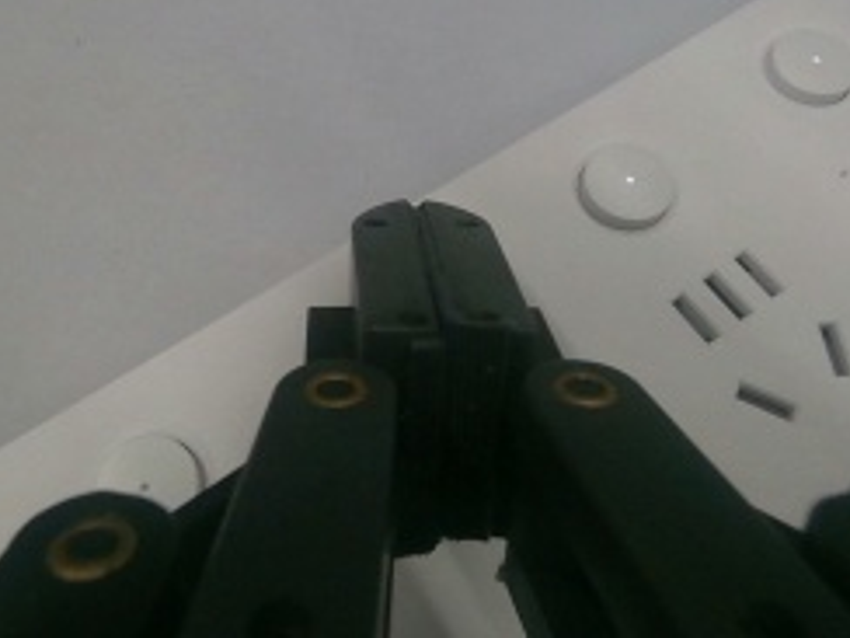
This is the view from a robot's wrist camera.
the round switch button at pixel (x=628, y=190) observed depth: 12 cm
measured distance the power strip at pixel (x=782, y=221) to the round switch button at pixel (x=628, y=190): 2 cm
